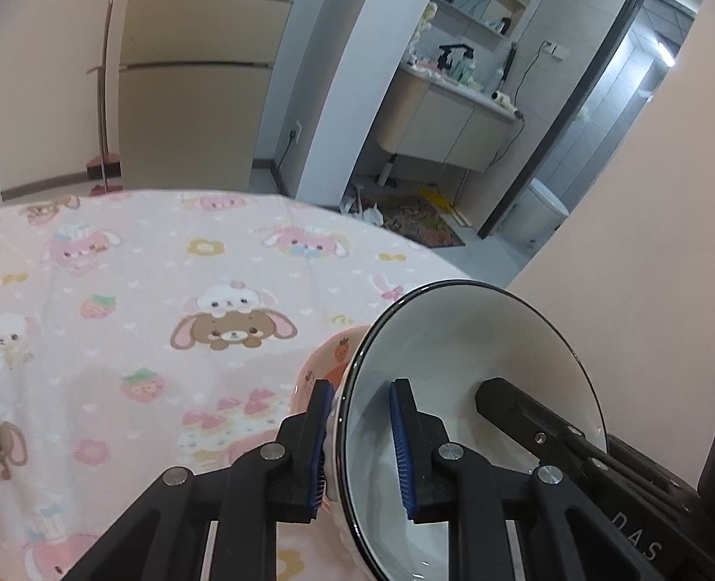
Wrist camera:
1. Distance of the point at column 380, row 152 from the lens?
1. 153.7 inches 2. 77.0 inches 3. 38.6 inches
2.
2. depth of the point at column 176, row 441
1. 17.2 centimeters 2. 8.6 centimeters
1.
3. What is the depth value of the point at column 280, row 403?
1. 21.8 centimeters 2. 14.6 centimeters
1.
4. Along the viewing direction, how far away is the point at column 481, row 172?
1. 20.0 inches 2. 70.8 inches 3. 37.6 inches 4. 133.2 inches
2.
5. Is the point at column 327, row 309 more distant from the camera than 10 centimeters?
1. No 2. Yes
2.
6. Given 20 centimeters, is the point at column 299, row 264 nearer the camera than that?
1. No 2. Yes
1.
